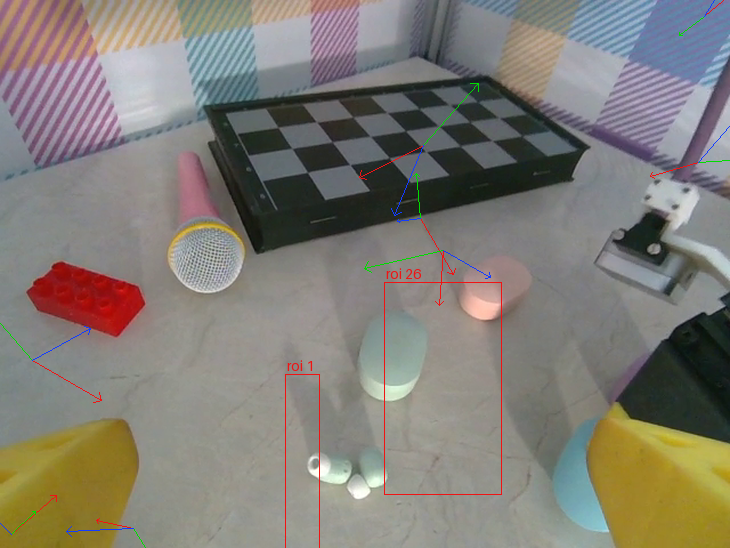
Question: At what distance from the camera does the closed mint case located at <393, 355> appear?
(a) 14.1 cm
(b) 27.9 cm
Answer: b

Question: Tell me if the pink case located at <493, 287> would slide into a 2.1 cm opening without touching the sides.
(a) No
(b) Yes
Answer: a

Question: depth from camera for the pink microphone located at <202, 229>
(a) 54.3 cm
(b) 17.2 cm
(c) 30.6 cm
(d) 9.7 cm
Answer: c

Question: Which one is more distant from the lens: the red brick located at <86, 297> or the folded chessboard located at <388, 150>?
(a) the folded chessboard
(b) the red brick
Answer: a

